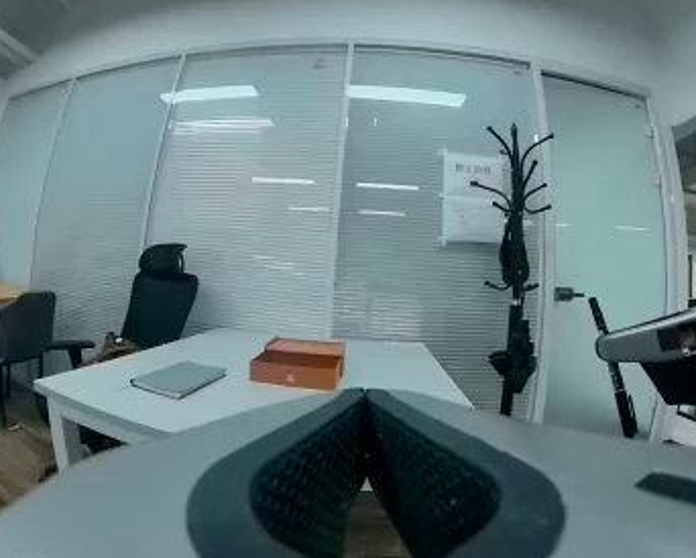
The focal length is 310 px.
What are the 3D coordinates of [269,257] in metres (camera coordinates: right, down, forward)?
(-0.403, -0.106, 1.557)

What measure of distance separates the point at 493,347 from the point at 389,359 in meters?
0.635

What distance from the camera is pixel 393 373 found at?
3.264 feet

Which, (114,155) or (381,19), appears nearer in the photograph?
(381,19)

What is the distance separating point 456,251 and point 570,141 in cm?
101.5

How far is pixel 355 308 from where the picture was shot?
1522 millimetres

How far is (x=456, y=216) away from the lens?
146.2 centimetres

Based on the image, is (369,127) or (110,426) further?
(369,127)

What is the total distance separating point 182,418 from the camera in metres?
0.568

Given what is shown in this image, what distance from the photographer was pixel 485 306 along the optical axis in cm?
146.2

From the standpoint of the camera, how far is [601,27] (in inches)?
53.13

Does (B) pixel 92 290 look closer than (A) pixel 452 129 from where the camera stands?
No

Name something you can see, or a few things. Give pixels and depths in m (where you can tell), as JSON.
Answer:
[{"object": "box", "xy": [298, 363]}, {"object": "notebook", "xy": [182, 381], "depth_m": 0.729}]

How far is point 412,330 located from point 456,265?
0.393 m

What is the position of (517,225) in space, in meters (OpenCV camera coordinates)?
(0.710, -0.214, 1.162)

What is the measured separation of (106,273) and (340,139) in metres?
1.633

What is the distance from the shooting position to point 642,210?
4.584 ft

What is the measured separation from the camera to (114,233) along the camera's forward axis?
1.649 meters
